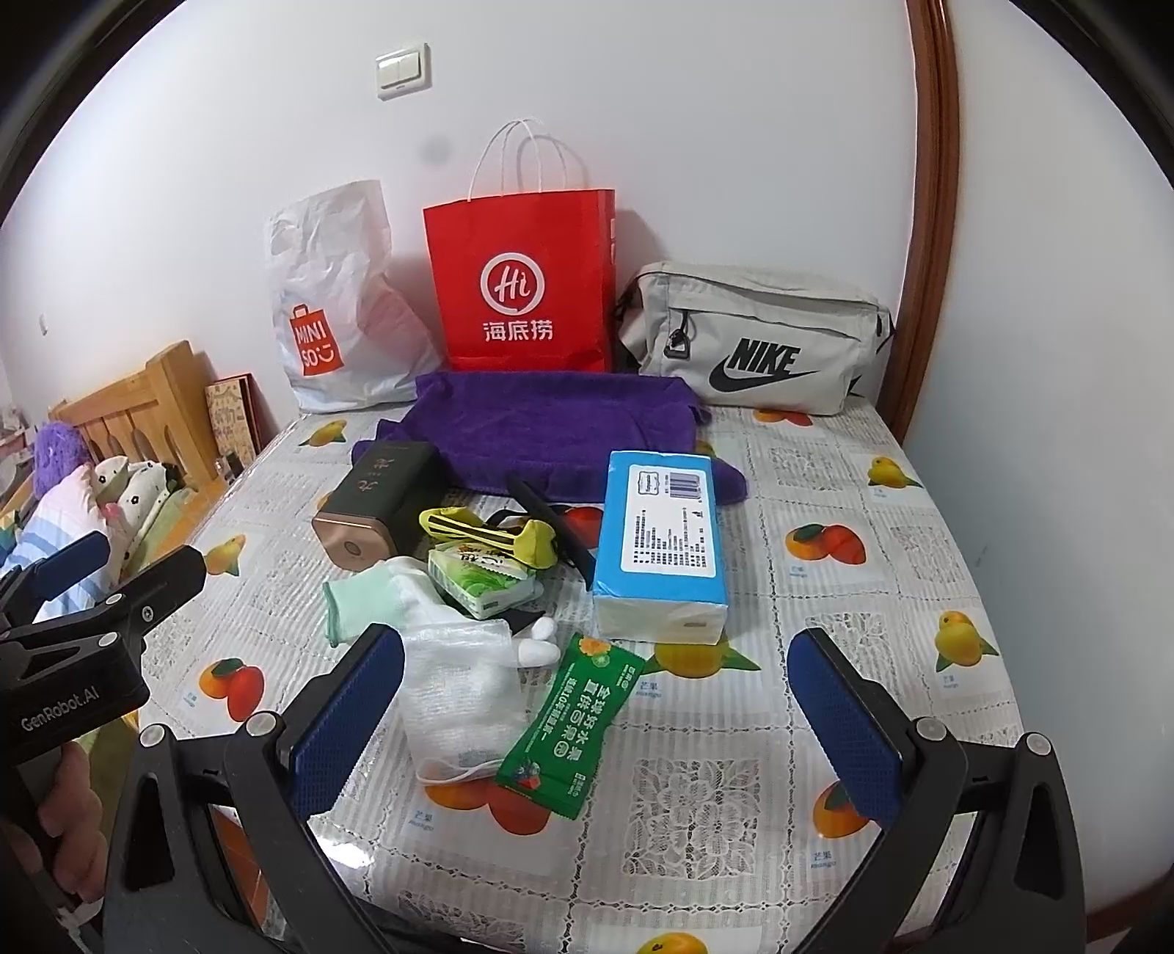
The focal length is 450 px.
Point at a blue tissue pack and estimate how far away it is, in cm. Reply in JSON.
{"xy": [658, 588], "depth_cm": 28.2}
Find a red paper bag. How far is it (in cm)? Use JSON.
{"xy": [523, 266], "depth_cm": 50.1}
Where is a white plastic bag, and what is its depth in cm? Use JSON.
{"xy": [352, 343], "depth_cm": 49.9}
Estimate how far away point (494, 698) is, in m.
0.274
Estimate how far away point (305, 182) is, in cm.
50.6
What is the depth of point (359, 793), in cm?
21.7
